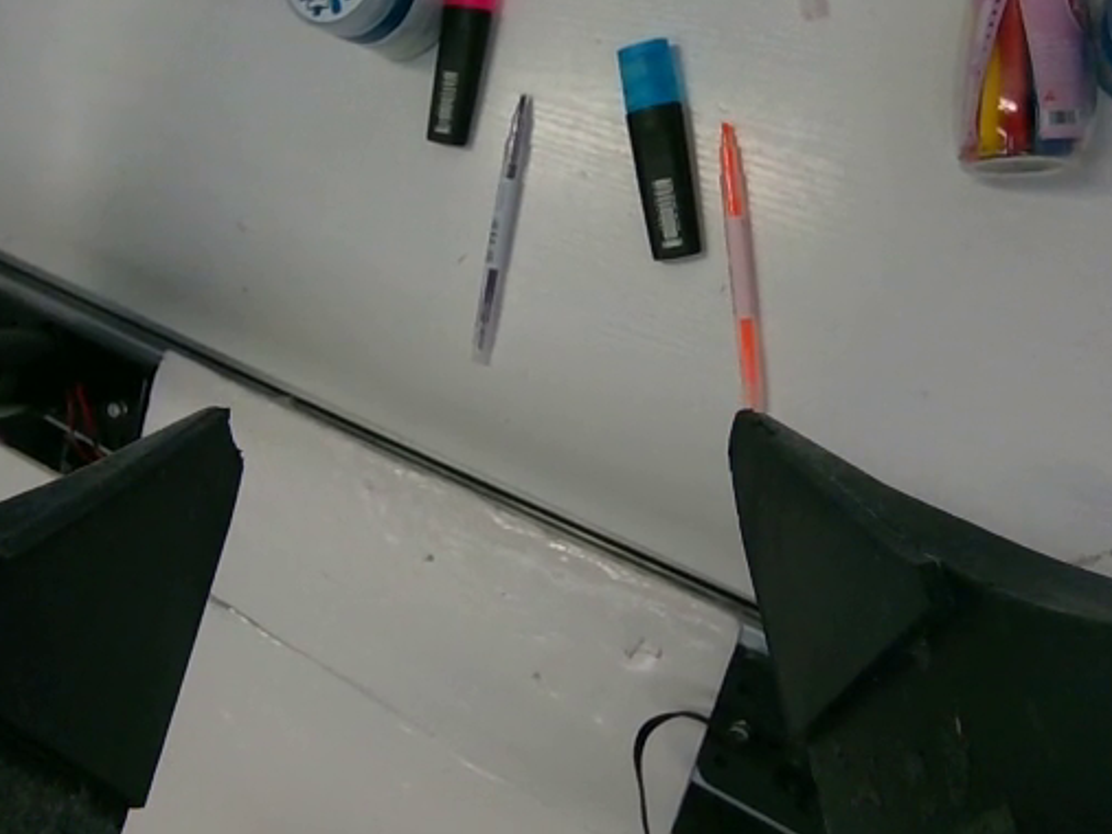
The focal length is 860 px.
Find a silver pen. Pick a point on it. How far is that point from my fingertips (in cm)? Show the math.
Where the fingertips would meet: at (481, 429), depth ~ 14.9 cm
Silver pen: at (518, 143), depth ~ 45.7 cm
Forward = object depth - fingertip depth = 45.7 - 14.9 = 30.8 cm
Right of the fingertips ~ 0.8 cm
Down from the fingertips ~ -11.2 cm
Straight-line distance = sqrt(forward**2 + right**2 + down**2) = sqrt(30.8**2 + 0.8**2 + (-11.2)**2) = 32.8 cm
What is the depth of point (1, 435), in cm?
66.4
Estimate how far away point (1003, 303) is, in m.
0.358
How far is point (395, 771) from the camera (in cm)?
51.2
